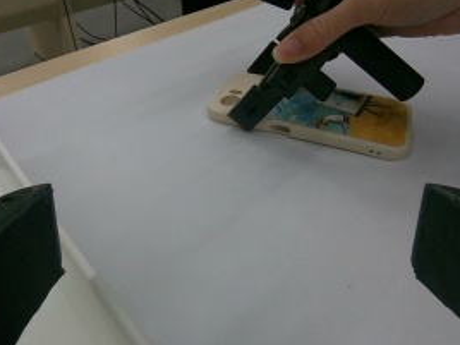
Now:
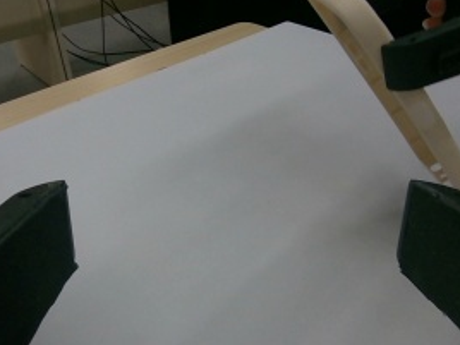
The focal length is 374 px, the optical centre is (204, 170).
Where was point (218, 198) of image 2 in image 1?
[242, 145]
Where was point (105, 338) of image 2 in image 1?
[136, 268]
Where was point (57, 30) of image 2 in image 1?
[70, 15]
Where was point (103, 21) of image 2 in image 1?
[116, 7]
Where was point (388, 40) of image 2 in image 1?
moved
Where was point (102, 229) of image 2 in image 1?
[127, 173]
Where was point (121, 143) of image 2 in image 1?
[142, 98]
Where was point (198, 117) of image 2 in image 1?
[218, 75]
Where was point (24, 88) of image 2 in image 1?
hidden
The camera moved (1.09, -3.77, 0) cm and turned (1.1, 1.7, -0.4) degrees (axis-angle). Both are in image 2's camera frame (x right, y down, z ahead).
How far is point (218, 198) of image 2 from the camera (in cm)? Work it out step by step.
Match in image 1: (242, 145)
Lens distortion: small
Corrected for the turn = (242, 145) rotated by (-1.1, -1.7, 0.4) degrees = (231, 152)
Shift in y = 152 - 198 = -46 px
Pixels from centre = 152 - 170 = -18 px
Depth = (focal length * move down - pixels from centre * move ahead) / shift = (374 * (-3.77) - (-18) * 0) / (-46) = (-1409.98 - 0) / (-46) = -1409.98 / (-46) = 30.7 cm
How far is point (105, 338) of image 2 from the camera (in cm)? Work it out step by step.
Match in image 1: (136, 268)
Lens distortion: small
Corrected for the turn = (136, 268) rotated by (-1.1, -1.7, 0.4) degrees = (123, 276)
Shift in y = 276 - 338 = -62 px
Pixels from centre = 276 - 170 = 106 px
Depth = (focal length * move down - pixels from centre * move ahead) / shift = (374 * (-3.77) - 106 * 0) / (-62) = (-1409.98 - 0) / (-62) = -1409.98 / (-62) = 22.7 cm
